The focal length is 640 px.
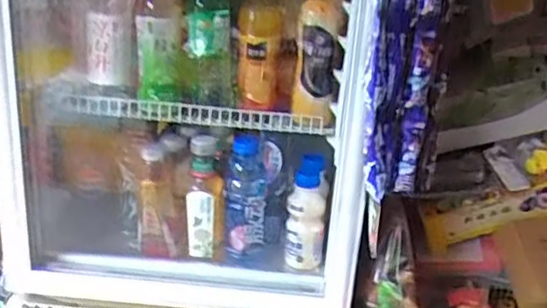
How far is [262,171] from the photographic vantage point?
100.4 centimetres

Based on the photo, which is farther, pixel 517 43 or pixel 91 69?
pixel 517 43

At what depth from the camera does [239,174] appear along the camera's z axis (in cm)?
100.4

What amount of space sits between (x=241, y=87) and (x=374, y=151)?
0.256m

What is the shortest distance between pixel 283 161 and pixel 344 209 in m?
0.176

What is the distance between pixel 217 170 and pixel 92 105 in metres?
0.207

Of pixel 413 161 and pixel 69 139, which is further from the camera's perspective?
pixel 69 139

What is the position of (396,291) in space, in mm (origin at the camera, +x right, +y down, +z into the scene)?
(173, 194, 896)

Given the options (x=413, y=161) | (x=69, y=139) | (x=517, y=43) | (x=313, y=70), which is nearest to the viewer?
(x=413, y=161)

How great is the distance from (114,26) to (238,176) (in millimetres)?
285

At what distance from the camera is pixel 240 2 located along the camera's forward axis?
0.958 meters

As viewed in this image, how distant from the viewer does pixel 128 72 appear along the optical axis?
944mm

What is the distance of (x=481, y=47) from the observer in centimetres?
127.9

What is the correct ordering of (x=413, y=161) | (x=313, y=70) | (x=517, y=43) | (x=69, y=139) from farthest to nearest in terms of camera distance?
(x=517, y=43), (x=69, y=139), (x=313, y=70), (x=413, y=161)

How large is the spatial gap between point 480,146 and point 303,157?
31.7cm

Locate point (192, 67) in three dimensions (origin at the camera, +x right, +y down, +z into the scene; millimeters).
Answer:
(-117, -126, 947)

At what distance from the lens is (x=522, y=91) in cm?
106.7

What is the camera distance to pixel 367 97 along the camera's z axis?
0.783 metres

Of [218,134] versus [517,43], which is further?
[517,43]

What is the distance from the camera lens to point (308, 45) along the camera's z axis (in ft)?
2.978

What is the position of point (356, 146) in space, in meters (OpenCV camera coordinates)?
(0.105, -0.009, 0.809)

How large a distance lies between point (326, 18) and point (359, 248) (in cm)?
32.2

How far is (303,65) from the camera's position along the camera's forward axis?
0.912 metres
